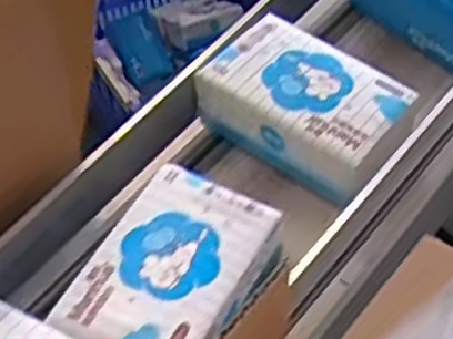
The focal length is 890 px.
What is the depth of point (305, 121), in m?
0.618
